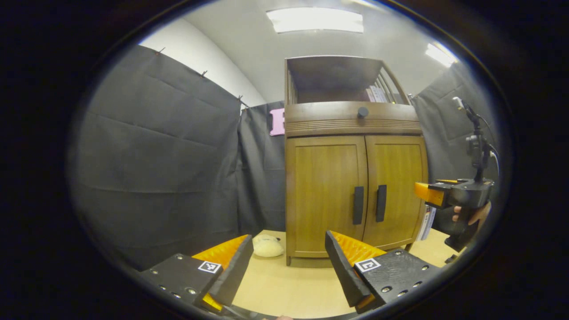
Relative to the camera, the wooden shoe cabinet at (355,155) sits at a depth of 0.372m.
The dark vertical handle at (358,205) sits 0.345m from the camera.
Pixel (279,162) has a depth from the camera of 1.259m.
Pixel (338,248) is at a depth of 0.095m.
